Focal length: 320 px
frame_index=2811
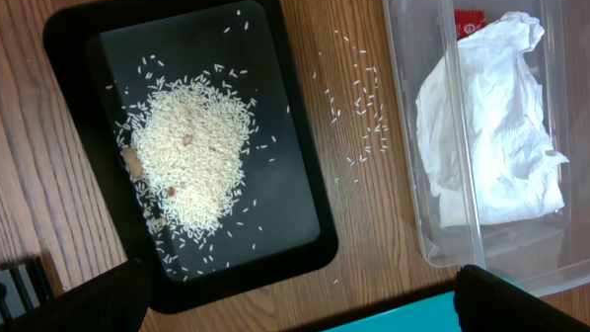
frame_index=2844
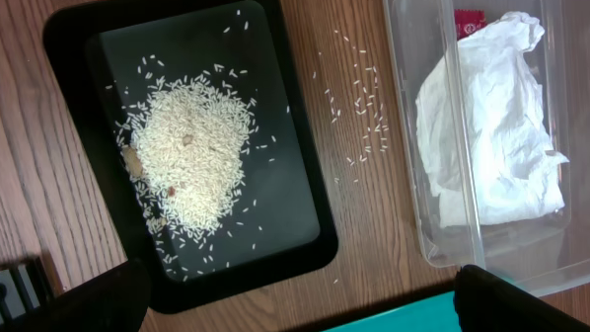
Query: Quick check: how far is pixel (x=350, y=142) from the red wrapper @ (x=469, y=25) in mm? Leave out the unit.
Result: 152
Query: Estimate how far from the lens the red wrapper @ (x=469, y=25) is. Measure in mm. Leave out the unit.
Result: 284
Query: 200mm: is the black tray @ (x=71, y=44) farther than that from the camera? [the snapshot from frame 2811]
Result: yes
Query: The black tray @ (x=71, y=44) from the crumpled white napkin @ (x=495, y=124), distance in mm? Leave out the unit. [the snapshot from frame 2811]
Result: 399
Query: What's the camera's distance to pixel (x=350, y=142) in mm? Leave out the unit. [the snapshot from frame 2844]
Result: 333
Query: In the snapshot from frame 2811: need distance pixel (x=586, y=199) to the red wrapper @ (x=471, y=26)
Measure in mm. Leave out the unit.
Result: 279
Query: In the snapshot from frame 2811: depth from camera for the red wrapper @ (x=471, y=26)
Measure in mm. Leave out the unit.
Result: 283
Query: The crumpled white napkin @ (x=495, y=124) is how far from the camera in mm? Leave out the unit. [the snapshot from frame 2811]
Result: 304
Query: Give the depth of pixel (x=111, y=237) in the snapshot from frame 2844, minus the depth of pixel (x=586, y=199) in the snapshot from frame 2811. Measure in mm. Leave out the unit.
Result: -64
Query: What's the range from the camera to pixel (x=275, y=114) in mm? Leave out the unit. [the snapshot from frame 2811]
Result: 317
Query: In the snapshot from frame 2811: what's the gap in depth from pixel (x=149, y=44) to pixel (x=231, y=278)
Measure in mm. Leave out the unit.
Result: 46
